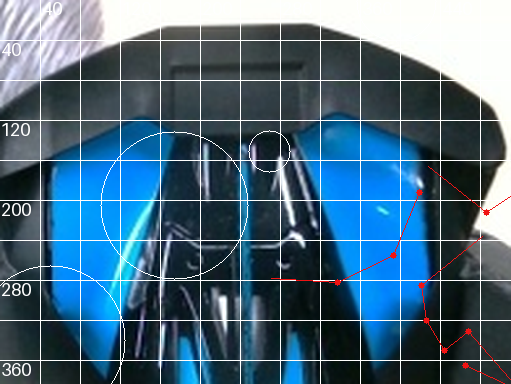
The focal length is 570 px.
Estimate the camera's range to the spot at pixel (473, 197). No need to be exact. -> ~8 cm
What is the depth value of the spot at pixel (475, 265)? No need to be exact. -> ~8 cm
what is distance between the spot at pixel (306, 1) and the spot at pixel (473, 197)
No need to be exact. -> ~22 cm
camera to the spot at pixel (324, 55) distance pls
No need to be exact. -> ~7 cm
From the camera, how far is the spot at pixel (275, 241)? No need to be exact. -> ~7 cm
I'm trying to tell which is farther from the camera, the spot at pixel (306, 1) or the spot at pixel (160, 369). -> the spot at pixel (306, 1)
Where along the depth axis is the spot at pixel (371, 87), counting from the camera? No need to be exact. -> ~7 cm
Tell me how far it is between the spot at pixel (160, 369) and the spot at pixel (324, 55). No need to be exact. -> ~5 cm
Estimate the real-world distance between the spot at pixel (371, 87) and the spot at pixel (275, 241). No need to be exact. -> ~2 cm
